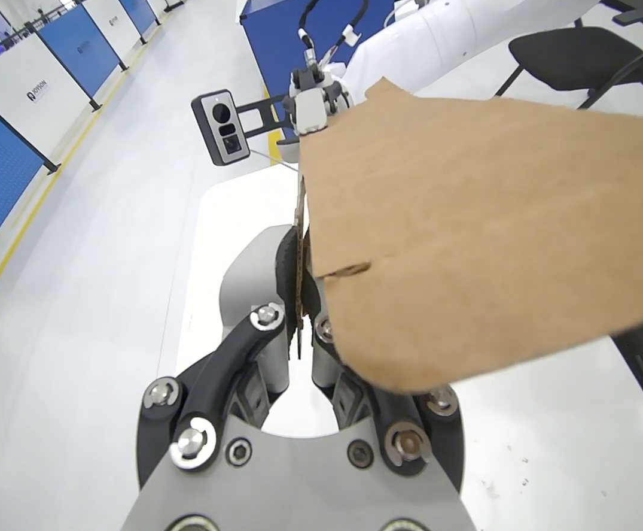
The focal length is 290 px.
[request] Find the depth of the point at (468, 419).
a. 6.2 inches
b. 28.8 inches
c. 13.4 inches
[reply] c. 13.4 inches
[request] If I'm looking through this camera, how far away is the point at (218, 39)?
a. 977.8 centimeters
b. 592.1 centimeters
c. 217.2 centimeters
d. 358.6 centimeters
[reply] d. 358.6 centimeters
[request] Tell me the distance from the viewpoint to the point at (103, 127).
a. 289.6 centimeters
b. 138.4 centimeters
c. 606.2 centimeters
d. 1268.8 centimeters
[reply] a. 289.6 centimeters
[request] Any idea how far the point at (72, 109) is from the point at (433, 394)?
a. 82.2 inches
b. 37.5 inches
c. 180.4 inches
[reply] c. 180.4 inches
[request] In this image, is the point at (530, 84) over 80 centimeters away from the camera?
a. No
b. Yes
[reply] b. Yes
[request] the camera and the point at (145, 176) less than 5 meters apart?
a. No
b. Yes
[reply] b. Yes
